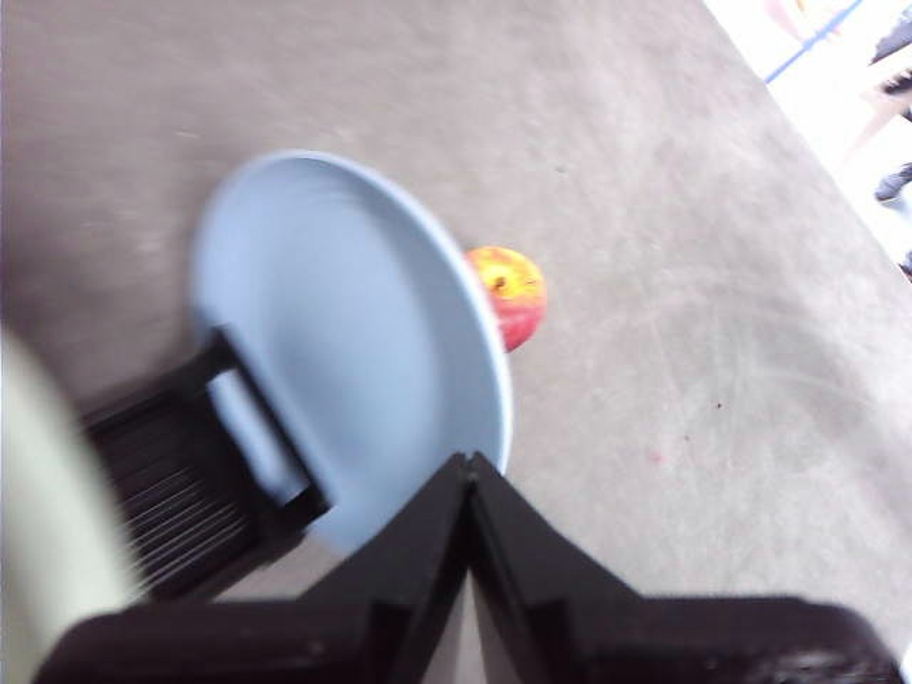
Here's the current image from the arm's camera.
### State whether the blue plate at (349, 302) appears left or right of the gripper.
Left.

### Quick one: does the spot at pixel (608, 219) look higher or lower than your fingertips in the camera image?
Higher.

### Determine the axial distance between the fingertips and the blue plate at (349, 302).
Approximately 18.8 cm.

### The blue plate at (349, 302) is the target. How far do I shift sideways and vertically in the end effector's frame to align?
5.7 cm to the left; 2.0 cm down.

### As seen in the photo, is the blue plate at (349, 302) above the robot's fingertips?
Yes.

